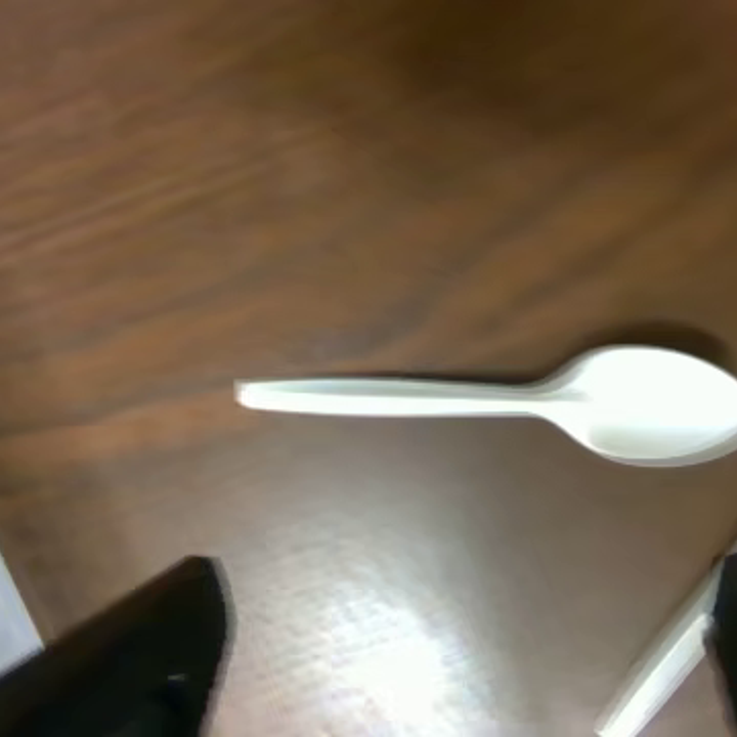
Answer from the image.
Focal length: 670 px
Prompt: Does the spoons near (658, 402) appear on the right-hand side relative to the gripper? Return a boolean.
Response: True

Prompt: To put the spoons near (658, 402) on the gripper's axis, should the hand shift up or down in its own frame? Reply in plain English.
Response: In the gripper's frame, the vertical direction toward the spoons near (658, 402) is down.

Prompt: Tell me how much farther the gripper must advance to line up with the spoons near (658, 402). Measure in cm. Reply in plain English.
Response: Ignoring sideways offset, the spoons near (658, 402) are ahead of the fingertips along the approach axis by 13.0 centimetres.

